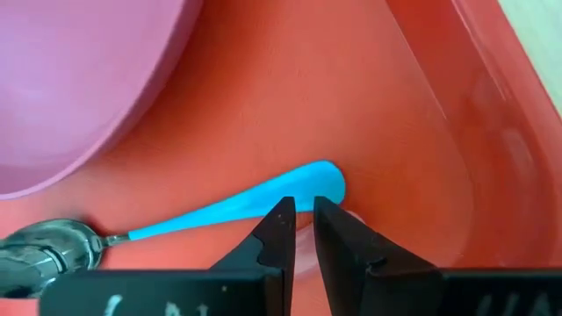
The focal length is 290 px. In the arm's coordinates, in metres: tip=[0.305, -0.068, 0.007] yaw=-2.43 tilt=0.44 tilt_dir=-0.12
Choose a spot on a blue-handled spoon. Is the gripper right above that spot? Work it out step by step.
Blue-handled spoon: at (227, 206)
Going straight down, the gripper lands at: (316, 204)
Error right in the picture ≈ -0.042 m
Error up in the picture ≈ -0.003 m
Picture right, in the arm's axes = (cos(yaw), sin(yaw)) = (cos(-2.43), sin(-2.43)) = (-0.757, -0.653)
Picture up, in the arm's axes = (-sin(yaw), cos(yaw)) = (0.653, -0.757)
Move = error right * picture right + error up * picture up = -0.042 * (-0.757, -0.653) + (-0.003) * (0.653, -0.757) = (0.030, 0.030) m
Target = tip + move = (0.305, -0.068) + (0.030, 0.030) = (0.335, -0.038) m
Length of the move = sqrt(0.030^2 + 0.030^2) = 0.042 m
Lined up (within 0.02 m)? 0.042 >= 0.02, so no
